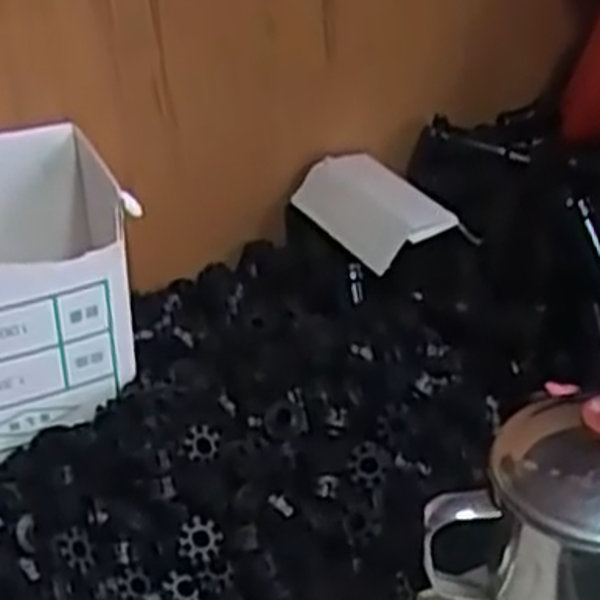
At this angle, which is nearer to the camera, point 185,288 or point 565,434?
point 565,434

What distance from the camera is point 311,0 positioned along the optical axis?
561mm

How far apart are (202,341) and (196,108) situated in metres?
0.124

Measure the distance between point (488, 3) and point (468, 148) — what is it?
84mm

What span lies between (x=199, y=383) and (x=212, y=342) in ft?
0.164

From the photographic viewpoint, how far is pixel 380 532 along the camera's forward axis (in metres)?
0.467

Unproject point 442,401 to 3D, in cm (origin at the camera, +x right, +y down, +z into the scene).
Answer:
(6.6, 4.7, 50.3)

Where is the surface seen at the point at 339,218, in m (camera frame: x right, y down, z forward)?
(0.021, -0.043, 0.589)

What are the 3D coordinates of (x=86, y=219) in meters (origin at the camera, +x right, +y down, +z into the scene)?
(-0.107, -0.040, 0.562)

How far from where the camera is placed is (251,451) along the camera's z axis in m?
0.480

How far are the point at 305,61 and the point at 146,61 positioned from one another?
8.4cm

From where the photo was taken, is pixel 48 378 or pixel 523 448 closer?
pixel 523 448

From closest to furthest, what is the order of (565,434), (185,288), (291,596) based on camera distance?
(565,434) → (291,596) → (185,288)

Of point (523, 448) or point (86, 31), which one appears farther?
point (86, 31)

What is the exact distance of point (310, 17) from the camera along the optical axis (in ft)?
1.859

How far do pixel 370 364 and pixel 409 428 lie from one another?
3.5cm

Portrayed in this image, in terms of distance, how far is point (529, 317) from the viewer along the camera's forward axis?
540mm

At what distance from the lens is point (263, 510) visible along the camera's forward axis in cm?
46.8

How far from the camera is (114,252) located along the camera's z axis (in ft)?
1.620

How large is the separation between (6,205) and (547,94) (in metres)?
0.320

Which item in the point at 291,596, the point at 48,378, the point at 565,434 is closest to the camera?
the point at 565,434

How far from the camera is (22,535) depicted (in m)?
0.488

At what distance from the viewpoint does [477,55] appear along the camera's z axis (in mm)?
633
